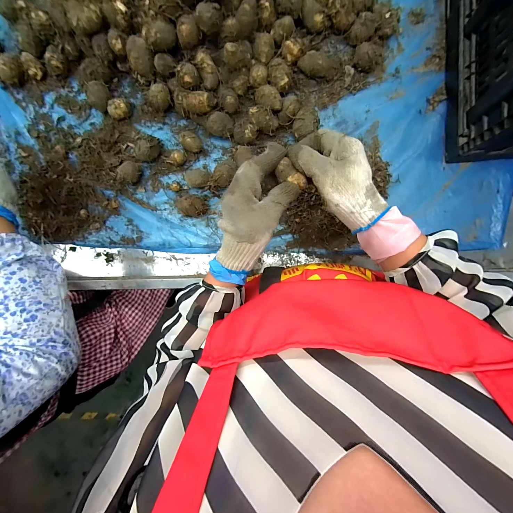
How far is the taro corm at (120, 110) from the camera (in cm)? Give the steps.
Edges: (106, 109), (131, 109)
True size: about 4.9 cm
Apparent size = 131 - 106 = 25 px
Focal length: about 240 px
Distance from the camera = focal length * true size / apparent size = 240 * 4.9 / 25 = 47.0 cm
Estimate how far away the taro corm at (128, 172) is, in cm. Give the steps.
Edges: (116, 172), (142, 172)
True size: about 5.1 cm
Apparent size = 142 - 116 = 26 px
Distance from the camera = focal length * true size / apparent size = 240 * 5.1 / 26 = 47.1 cm
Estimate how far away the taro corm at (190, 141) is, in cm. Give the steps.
Edges: (180, 142), (201, 142)
True size: about 4.2 cm
Apparent size = 201 - 180 = 21 px
Distance from the camera = focal length * true size / apparent size = 240 * 4.2 / 21 = 48.0 cm
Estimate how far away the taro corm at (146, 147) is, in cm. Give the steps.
Edges: (134, 149), (162, 149)
True size: about 5.5 cm
Apparent size = 162 - 134 = 28 px
Distance from the camera = focal length * true size / apparent size = 240 * 5.5 / 28 = 47.1 cm
